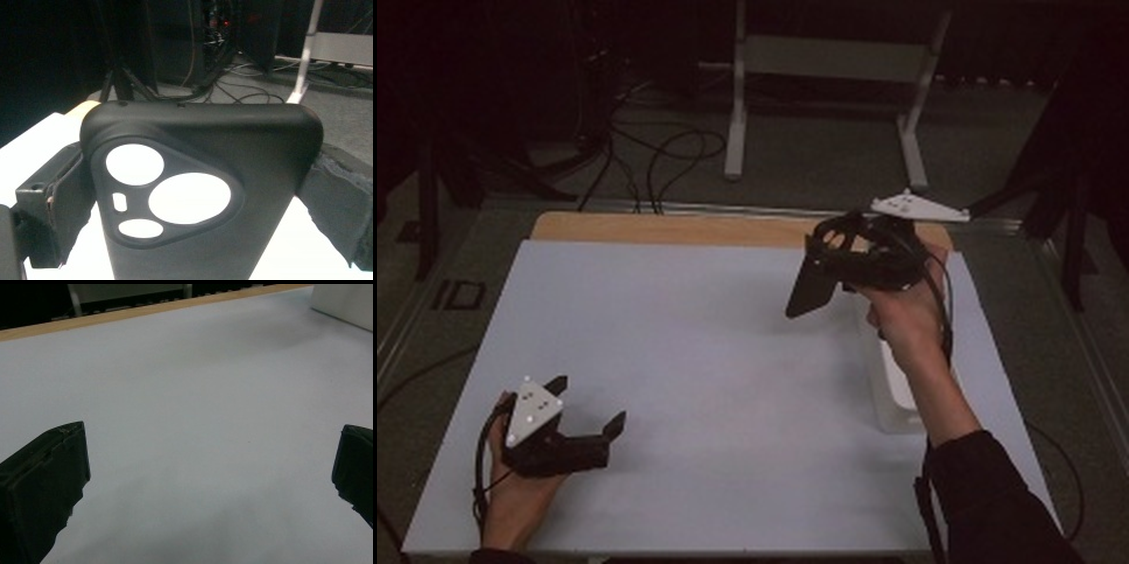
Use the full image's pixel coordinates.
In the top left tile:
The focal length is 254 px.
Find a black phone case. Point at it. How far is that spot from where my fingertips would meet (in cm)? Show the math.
Where the fingertips would meet: at (190, 154), depth ≈ 11.2 cm
Black phone case: at (198, 187), depth ≈ 8.4 cm
Forward = object depth − fingertip depth = 8.4 − 11.2 = -2.8 cm
Right of the fingertips ≈ 0.0 cm
Down from the fingertips ≈ 0.9 cm
Distance = √(forward² + right² + down²) = √((-2.8)² + 0.0² + 0.9²) = 2.9 cm
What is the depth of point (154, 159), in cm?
7.7
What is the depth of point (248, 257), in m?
0.112
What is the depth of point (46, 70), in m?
1.218
